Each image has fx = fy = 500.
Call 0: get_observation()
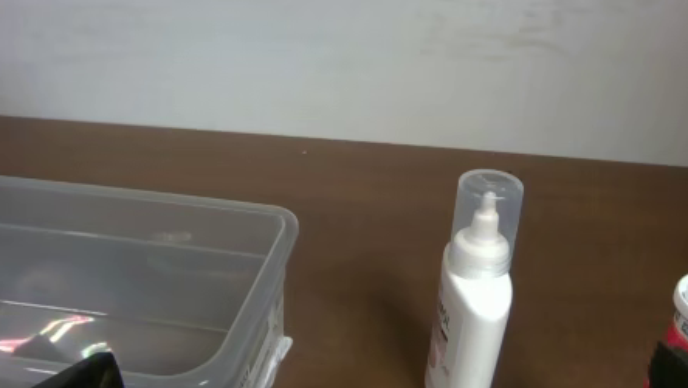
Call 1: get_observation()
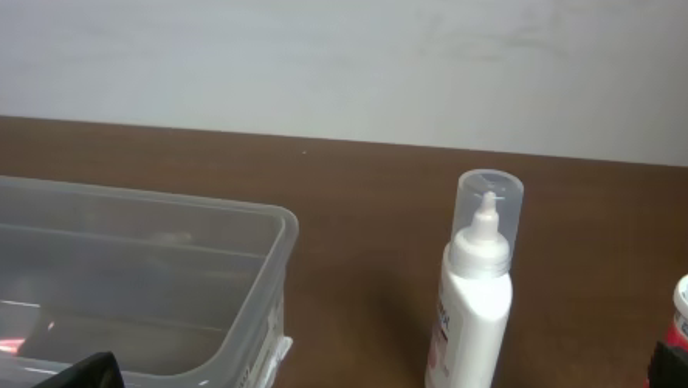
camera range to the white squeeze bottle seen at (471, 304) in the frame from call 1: 23.1 centimeters
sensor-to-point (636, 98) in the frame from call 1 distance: 56.5 centimeters
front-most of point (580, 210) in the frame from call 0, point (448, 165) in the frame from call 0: point (580, 210) in the frame from call 0
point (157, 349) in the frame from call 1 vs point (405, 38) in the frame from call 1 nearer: point (157, 349) in the frame from call 1
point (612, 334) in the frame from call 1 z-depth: 34.5 centimeters
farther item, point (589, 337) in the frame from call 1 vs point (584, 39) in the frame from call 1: point (584, 39) in the frame from call 1
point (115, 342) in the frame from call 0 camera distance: 33.0 centimeters
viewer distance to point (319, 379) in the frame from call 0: 30.7 centimeters
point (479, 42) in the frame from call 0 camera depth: 56.0 centimeters
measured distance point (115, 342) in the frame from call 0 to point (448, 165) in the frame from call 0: 39.0 centimeters
